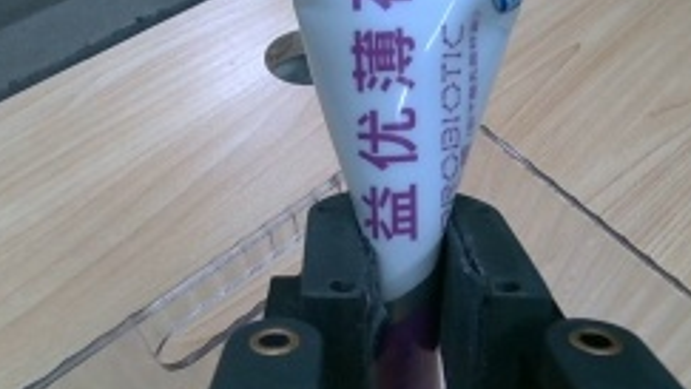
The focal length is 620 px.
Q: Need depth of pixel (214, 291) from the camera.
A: 24.2 cm.
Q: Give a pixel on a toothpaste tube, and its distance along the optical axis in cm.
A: (416, 52), 8.2 cm
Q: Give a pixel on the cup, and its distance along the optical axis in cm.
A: The camera can't see the cup from here.
